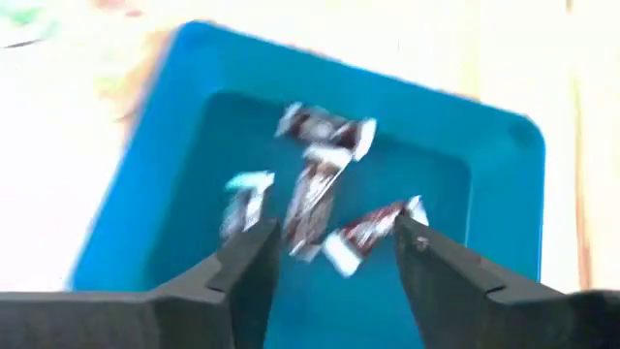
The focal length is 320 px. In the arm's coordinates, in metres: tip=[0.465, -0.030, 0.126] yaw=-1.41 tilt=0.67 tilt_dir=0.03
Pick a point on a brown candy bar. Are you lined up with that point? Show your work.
Brown candy bar: at (352, 240)
Spot straight below the gripper: (307, 257)
Error right in the image ≈ 0.034 m
Error up in the image ≈ 0.012 m
Image right, in the arm's axes = (cos(yaw), sin(yaw)) = (cos(-1.41), sin(-1.41)) = (0.160, -0.987)
Image up, in the arm's axes = (-sin(yaw), cos(yaw)) = (0.987, 0.160)
Move = error right × image right + error up × image up = 0.034 × (0.160, -0.987) + 0.012 × (0.987, 0.160) = (0.017, -0.032) m
Goal = tip + move = (0.465, -0.030) + (0.017, -0.032) = (0.482, -0.062) m
Distance to move = √(0.017² + (-0.032)²) = 0.036 m
Lined up (within 0.02 m)? 0.036 ≥ 0.02, so no
